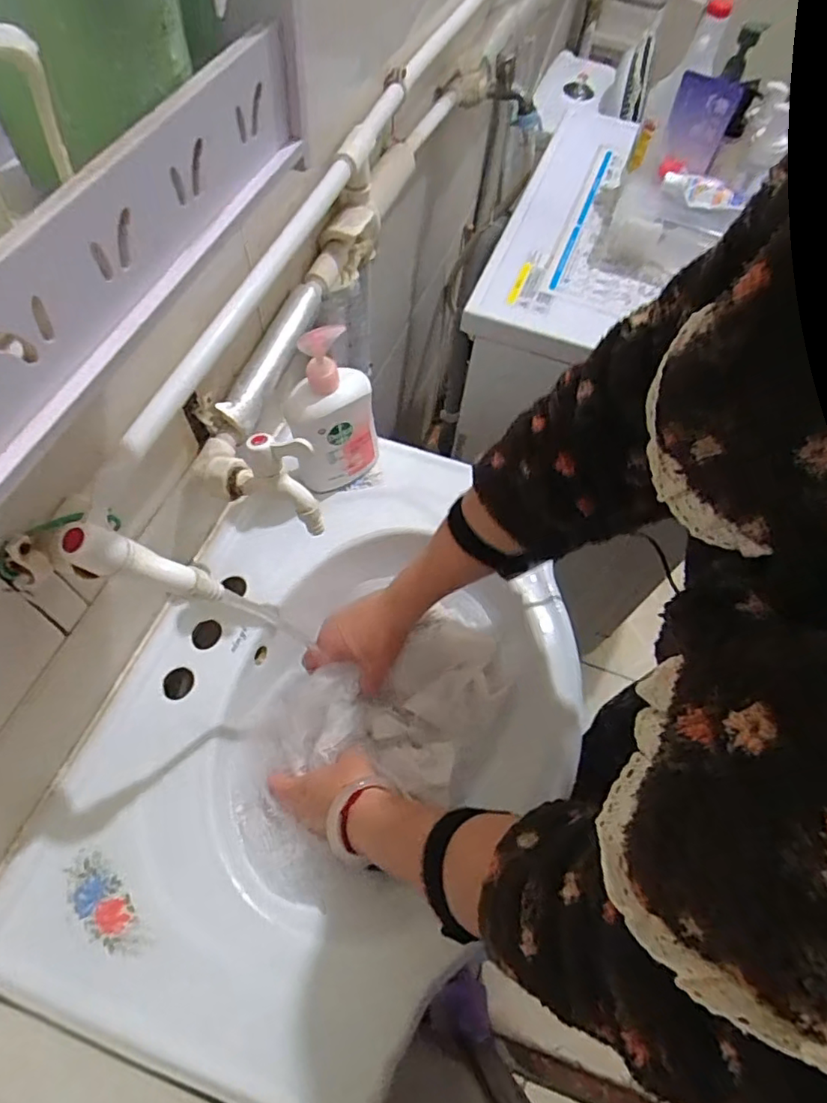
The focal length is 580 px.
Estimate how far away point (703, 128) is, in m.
0.726
